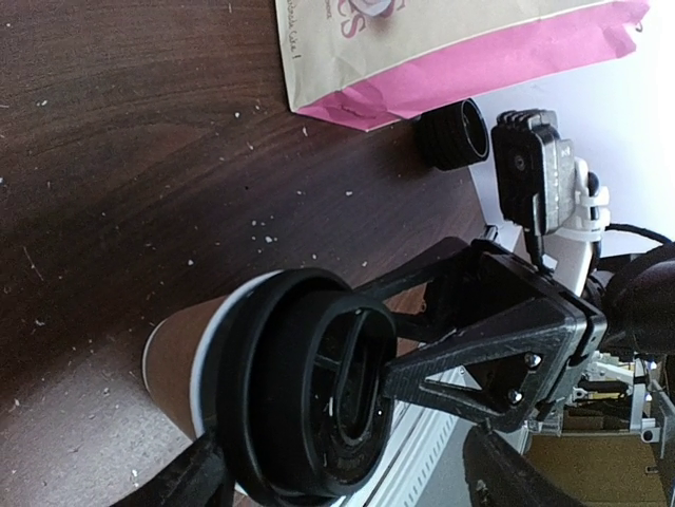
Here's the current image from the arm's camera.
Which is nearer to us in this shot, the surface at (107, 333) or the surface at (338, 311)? surface at (338, 311)
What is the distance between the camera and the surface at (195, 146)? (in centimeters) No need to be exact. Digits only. 20
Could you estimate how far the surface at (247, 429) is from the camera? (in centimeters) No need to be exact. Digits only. 8
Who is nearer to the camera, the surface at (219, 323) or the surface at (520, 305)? surface at (219, 323)
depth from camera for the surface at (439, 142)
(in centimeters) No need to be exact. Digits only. 41
